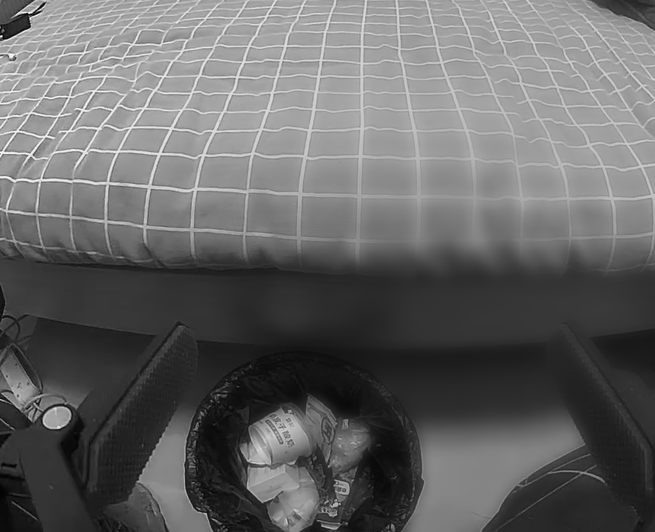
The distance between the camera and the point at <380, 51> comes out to 49 cm.
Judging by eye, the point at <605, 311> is 47 cm from the camera.
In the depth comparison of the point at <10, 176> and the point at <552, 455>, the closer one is the point at <10, 176>.
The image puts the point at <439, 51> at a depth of 49 cm.
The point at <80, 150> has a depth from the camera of 40 cm.
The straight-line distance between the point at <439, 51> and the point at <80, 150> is 45 cm.
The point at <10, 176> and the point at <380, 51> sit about 48 cm from each other.
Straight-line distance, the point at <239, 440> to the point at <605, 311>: 52 cm.
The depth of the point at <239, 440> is 59 cm.
